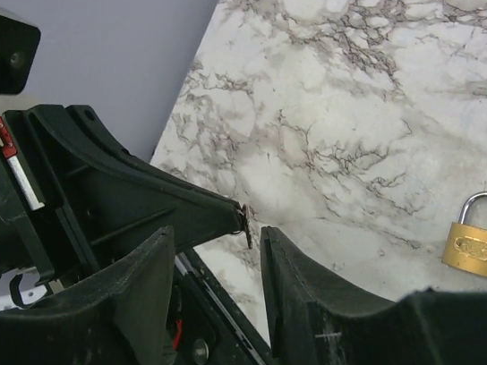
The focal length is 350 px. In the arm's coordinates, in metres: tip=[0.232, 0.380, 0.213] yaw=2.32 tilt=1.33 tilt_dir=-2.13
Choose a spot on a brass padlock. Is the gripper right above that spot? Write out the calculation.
Brass padlock: at (479, 250)
Going straight down, the gripper lands at: (411, 271)
Gap right in the image ≈ 0.051 m
Gap up in the image ≈ 0.007 m
Image right, in the arm's axes = (cos(yaw), sin(yaw)) = (cos(2.32), sin(2.32)) = (-0.681, 0.732)
Image up, in the arm's axes = (-sin(yaw), cos(yaw)) = (-0.732, -0.681)
Move = gap right * image right + gap up * image up = 0.051 * (-0.681, 0.732) + 0.007 * (-0.732, -0.681) = (-0.040, 0.033) m
Target = tip + move = (0.232, 0.380) + (-0.040, 0.033) = (0.192, 0.413) m
Distance to move = sqrt((-0.040)^2 + 0.033^2) = 0.052 m
Lined up (within 0.02 m)? 0.052 >= 0.02, so no
